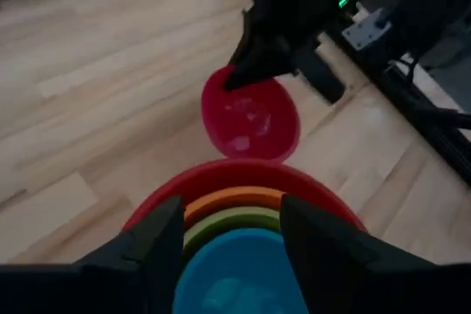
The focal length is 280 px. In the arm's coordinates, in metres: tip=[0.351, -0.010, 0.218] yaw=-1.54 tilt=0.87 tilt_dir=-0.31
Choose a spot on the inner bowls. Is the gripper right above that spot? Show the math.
Inner bowls: pixel (230, 221)
Going straight down, the gripper lands at: (143, 265)
Offset right in the image ≈ 0.062 m
Offset up in the image ≈ 0.032 m
Image right, in the arm's axes = (cos(yaw), sin(yaw)) = (cos(-1.54), sin(-1.54)) = (0.031, -1.000)
Image up, in the arm's axes = (-sin(yaw), cos(yaw)) = (1.000, 0.031)
Move = offset right × image right + offset up × image up = 0.062 × (0.031, -1.000) + 0.032 × (1.000, 0.031) = (0.034, -0.061) m
Goal = tip + move = (0.351, -0.010) + (0.034, -0.061) = (0.385, -0.071) m
Length of the move = √(0.034² + (-0.061)²) = 0.070 m
Lined up (within 0.02 m)? 0.070 ≥ 0.02, so no
